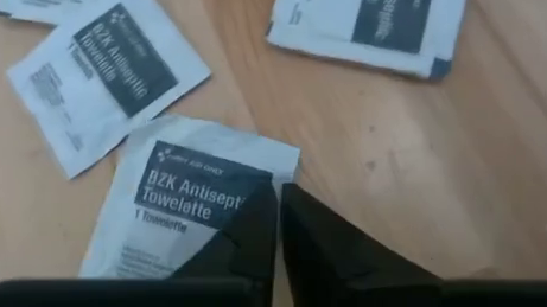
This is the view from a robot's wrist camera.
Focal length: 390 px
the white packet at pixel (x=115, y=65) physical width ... 0.057 meters.
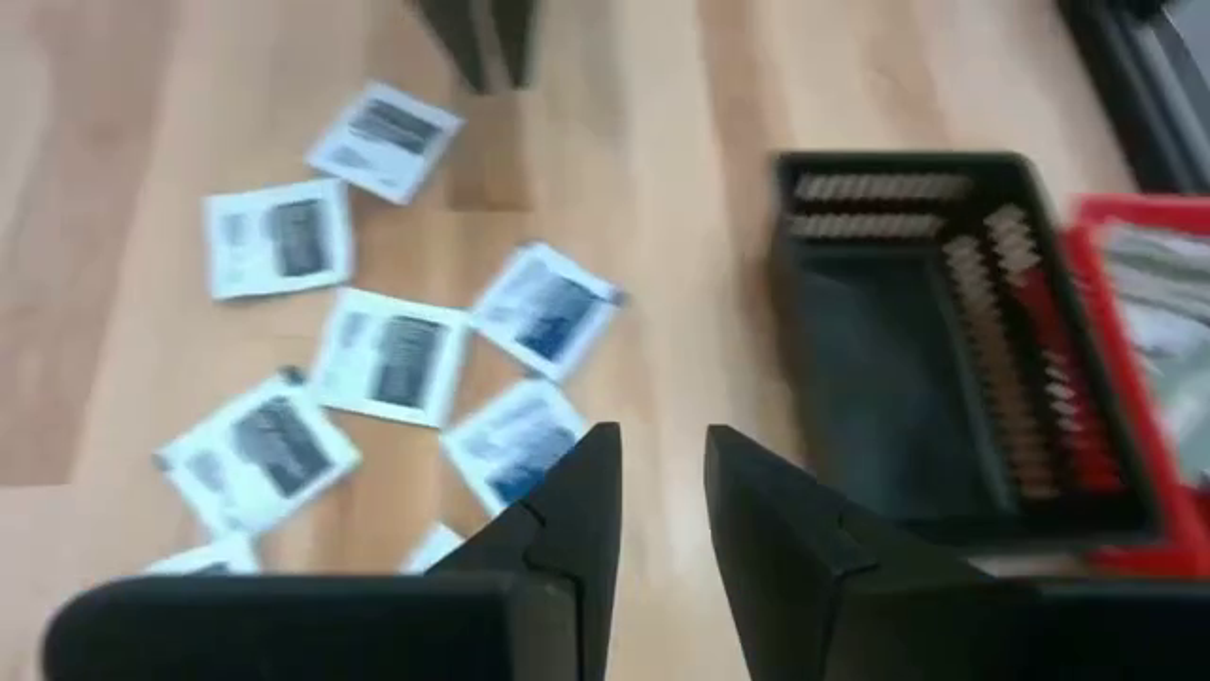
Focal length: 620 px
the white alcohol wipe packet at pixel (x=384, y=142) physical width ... 0.052 meters.
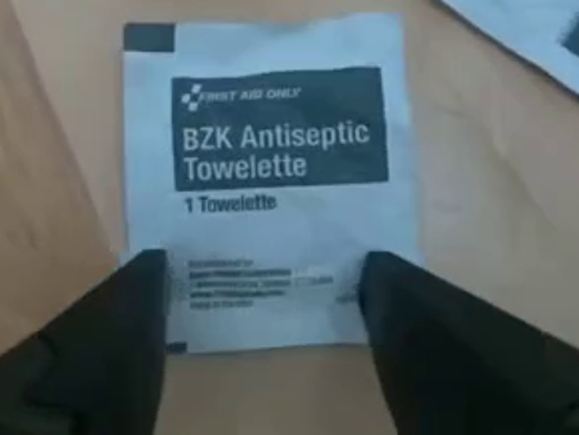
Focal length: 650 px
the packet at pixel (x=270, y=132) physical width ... 0.048 meters.
